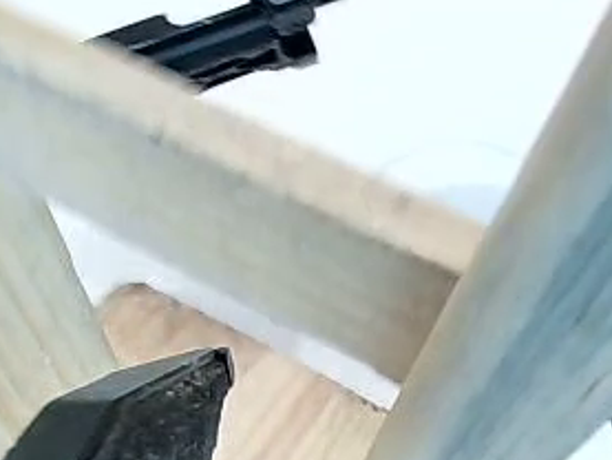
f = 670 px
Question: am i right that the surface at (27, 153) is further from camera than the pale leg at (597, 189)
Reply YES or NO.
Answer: YES

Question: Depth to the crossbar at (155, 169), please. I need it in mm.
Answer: 91 millimeters

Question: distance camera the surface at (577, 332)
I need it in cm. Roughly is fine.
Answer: 6 centimeters

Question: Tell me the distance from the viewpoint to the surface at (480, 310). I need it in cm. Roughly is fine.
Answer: 7 centimeters

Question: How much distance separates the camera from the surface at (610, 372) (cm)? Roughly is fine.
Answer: 7 centimeters

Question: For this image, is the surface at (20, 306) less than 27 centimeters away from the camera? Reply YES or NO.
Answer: YES

